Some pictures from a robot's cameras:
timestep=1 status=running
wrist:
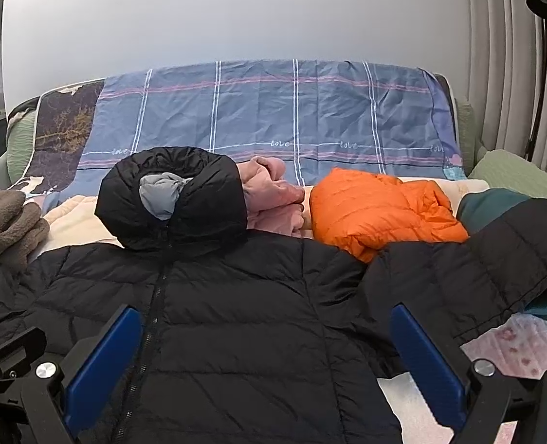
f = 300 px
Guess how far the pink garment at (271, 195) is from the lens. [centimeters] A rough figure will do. 43 centimeters, roughly.
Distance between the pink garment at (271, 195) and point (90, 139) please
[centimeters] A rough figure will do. Looks like 101 centimeters.
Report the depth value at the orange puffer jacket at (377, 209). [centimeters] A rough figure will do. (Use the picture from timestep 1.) I'd estimate 41 centimeters.
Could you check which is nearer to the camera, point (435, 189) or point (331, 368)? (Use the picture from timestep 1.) Looks like point (331, 368).
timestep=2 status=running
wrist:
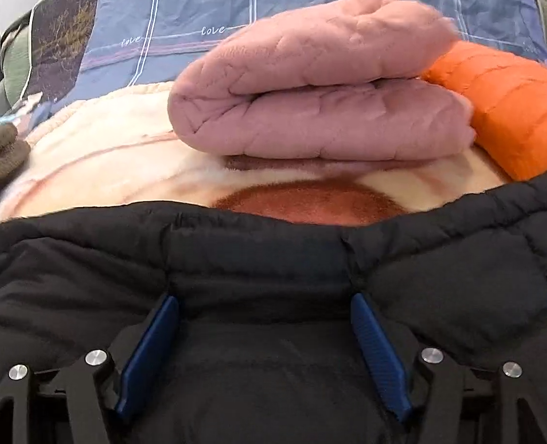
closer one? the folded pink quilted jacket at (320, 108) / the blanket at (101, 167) That would be the folded pink quilted jacket.
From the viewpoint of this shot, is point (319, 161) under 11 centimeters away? no
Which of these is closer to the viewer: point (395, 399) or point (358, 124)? It's point (395, 399).
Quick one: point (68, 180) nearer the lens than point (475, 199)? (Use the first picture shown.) no
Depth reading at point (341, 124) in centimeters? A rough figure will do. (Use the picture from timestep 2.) It's roughly 19 centimeters from the lens.
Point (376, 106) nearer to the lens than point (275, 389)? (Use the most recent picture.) no
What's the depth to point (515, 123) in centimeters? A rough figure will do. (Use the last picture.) Its depth is about 16 centimeters.
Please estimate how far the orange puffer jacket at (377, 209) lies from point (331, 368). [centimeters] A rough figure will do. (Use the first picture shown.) About 25 centimeters, straight-line.
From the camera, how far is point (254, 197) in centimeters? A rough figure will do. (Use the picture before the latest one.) Point (254, 197) sits about 43 centimeters away.
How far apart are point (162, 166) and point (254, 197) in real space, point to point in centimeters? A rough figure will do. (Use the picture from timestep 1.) Best guess: 15 centimeters.
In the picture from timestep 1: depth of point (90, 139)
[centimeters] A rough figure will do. Close to 104 centimeters.
